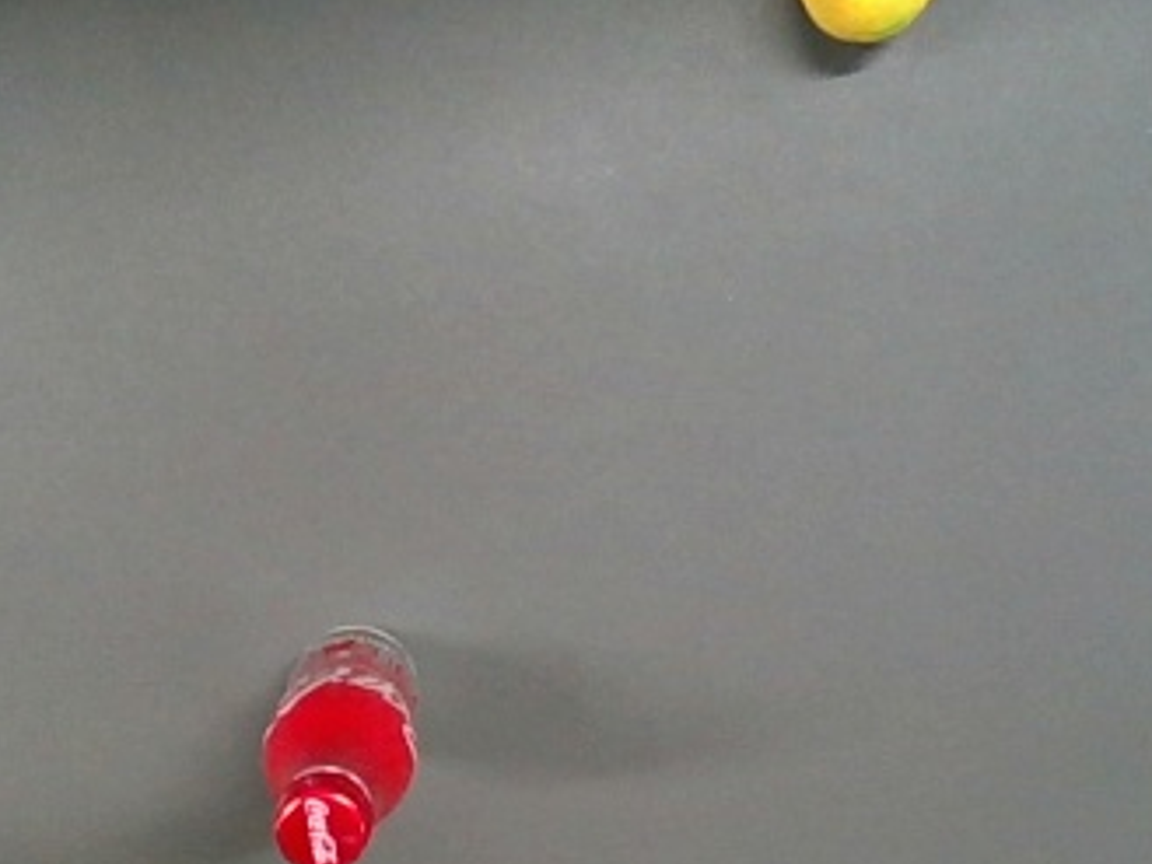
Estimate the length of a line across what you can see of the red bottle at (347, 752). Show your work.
Actual size ≈ 4.9 cm
Edge pixels: (264, 752), (414, 752)
Size in the image = 414 - 264 = 150 px
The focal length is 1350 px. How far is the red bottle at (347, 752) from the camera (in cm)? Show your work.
Distance = focal length × actual size / size in the image = 1350 × 4.9 / 150 = 44.1 cm
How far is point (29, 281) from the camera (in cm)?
55.0
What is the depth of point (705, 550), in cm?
57.2
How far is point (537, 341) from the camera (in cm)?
55.7
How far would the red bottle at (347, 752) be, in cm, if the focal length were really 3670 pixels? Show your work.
Distance = focal length × actual size / size in the image = 3670 × 4.9 / 150 = 119.9 cm
